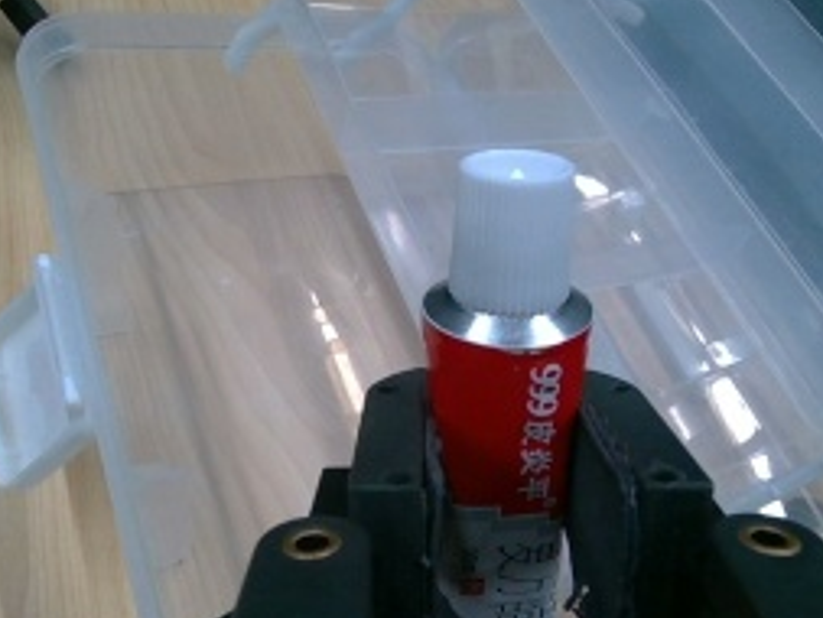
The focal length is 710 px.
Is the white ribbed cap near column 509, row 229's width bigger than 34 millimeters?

no

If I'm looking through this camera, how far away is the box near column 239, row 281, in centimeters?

approx. 38.3 centimeters

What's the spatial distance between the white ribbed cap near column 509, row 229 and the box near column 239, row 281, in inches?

approx. 12.8 inches

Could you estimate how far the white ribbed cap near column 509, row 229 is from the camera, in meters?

approx. 0.081 meters

